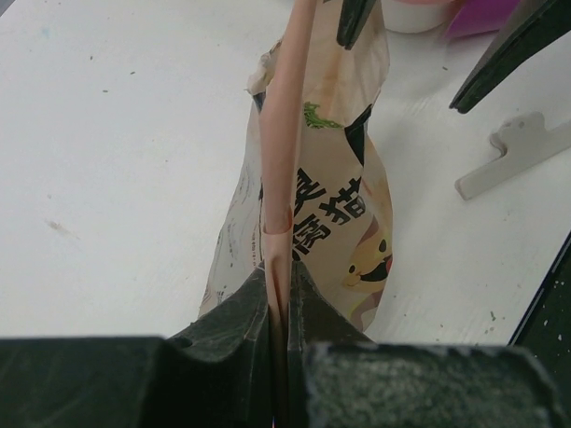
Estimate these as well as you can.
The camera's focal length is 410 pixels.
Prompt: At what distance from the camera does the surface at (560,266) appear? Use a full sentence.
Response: The distance from the camera to the surface at (560,266) is 338 mm.

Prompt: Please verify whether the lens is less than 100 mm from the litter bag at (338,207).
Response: No

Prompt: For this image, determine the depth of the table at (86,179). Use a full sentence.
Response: The table at (86,179) lies at roughly 443 mm from the camera.

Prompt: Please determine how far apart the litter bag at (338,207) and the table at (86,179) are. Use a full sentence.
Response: As the crow flies, the litter bag at (338,207) to the table at (86,179) is 339 mm.

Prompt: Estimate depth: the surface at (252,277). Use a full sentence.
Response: Judging by eye, the surface at (252,277) is 121 mm from the camera.

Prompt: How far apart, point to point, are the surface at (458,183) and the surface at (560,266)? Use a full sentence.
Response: A straight line from the surface at (458,183) to the surface at (560,266) would be 111 mm long.

